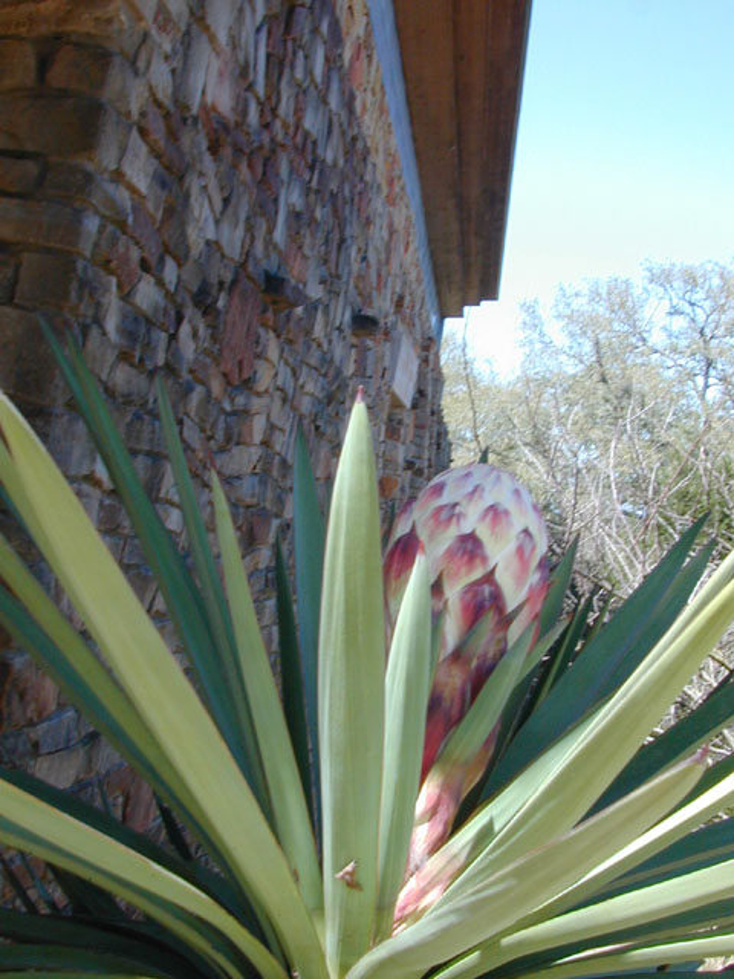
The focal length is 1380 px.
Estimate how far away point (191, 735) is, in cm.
174.4
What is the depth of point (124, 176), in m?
3.219
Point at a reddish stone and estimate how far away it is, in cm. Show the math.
Pixel: (240, 331)
Opposite edges: (234, 383), (243, 276)
Size in pixels = sqrt((243 - 234)**2 + (383 - 276)**2) = 107 px
True size ~ 34.0 cm
Distance from the camera = focal length * true size / size in pixels = 1380 * 34.0 / 107 = 438.5 cm
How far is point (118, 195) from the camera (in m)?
3.216
